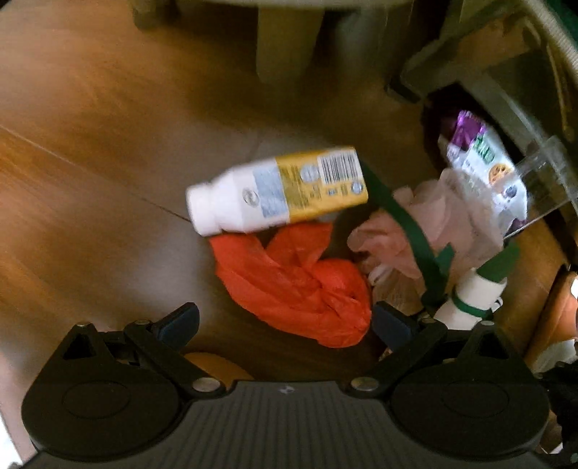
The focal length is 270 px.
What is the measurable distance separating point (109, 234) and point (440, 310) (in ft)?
0.900

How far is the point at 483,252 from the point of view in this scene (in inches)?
5.51

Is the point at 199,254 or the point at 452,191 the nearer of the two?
the point at 452,191

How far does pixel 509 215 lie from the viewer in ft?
0.777

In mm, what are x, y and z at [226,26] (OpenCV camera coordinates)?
(-56, -199, 189)

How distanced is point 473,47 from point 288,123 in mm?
164

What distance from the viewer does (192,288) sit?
0.228 meters

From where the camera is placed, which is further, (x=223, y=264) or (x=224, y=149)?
(x=224, y=149)

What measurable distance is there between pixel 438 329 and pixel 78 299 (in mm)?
296

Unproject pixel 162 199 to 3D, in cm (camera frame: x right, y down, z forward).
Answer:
(-10.5, -3.4, 21.1)

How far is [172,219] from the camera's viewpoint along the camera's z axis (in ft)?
0.706

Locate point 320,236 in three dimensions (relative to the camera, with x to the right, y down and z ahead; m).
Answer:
(0.025, -0.002, 0.196)

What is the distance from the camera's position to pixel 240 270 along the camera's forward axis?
180 mm

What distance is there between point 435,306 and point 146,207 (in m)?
0.241

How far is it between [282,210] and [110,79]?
210mm

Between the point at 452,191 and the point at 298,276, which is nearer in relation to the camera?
the point at 452,191

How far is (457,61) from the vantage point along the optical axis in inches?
5.28

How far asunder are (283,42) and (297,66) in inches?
1.49

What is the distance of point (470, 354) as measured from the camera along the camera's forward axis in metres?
0.062

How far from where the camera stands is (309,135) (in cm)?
22.1

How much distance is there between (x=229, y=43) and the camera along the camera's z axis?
0.194 metres
